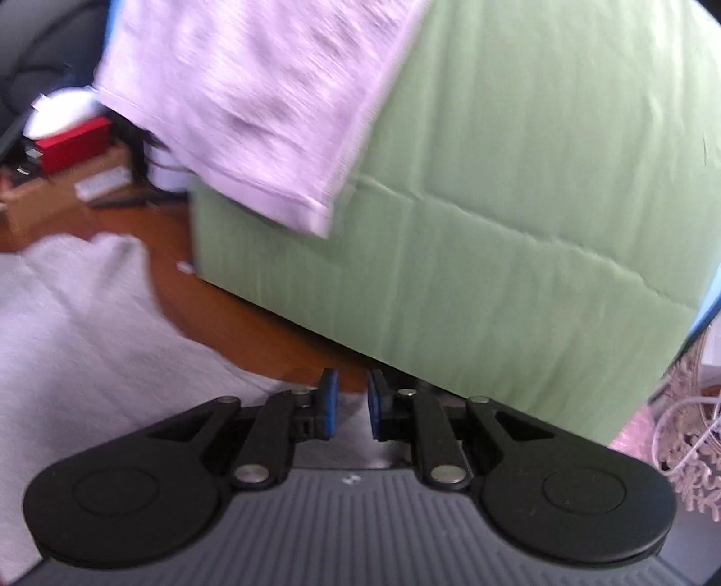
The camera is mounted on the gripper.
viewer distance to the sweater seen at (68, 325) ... 156 mm
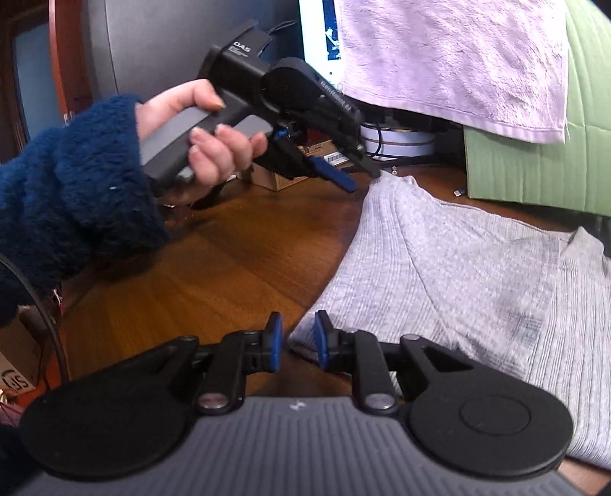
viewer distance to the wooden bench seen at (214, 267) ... 251 mm
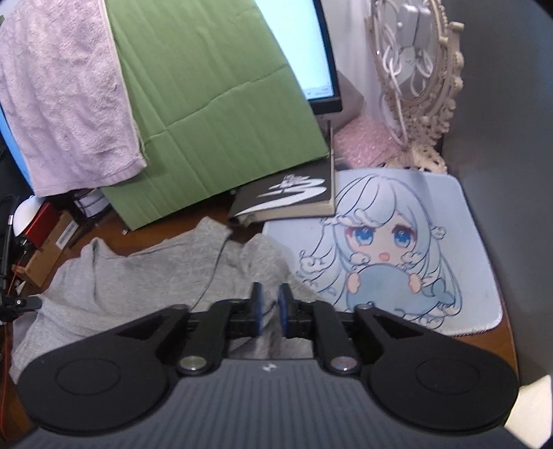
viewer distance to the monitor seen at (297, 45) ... 206 mm
